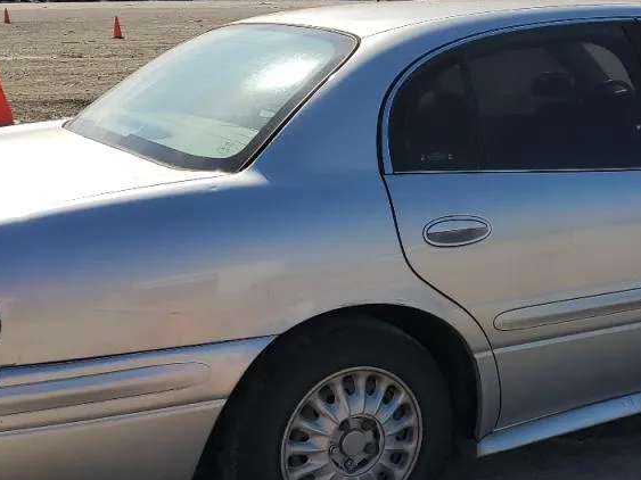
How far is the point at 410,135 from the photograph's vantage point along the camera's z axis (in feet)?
11.0

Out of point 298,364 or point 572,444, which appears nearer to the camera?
point 298,364

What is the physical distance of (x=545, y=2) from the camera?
3.97 m

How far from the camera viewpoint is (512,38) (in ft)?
11.9

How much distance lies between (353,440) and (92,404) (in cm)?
77

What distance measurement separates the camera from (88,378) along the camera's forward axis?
9.54ft

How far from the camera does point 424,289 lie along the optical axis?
10.7ft

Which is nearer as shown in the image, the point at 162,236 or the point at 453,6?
the point at 162,236

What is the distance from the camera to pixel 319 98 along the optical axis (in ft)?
10.9

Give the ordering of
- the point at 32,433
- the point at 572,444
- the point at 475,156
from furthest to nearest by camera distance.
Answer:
1. the point at 572,444
2. the point at 475,156
3. the point at 32,433

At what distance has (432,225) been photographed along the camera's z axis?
3268 millimetres

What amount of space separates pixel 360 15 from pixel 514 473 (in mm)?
1650

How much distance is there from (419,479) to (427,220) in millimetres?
799

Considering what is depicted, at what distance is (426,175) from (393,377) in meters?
0.60

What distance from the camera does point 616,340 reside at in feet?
11.8

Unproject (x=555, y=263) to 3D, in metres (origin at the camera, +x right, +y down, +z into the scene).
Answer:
(0.72, 0.07, 3.44)

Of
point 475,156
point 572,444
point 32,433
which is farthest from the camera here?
point 572,444

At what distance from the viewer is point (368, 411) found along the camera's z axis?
10.7 ft

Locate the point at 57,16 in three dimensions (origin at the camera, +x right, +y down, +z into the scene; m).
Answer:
(-11.73, -10.03, 52.58)

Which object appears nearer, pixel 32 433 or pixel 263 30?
pixel 32 433

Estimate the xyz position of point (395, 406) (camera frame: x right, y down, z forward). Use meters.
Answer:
(0.22, 0.49, 3.32)

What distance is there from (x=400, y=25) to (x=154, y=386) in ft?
4.55

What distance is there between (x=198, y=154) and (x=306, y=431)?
0.86 m
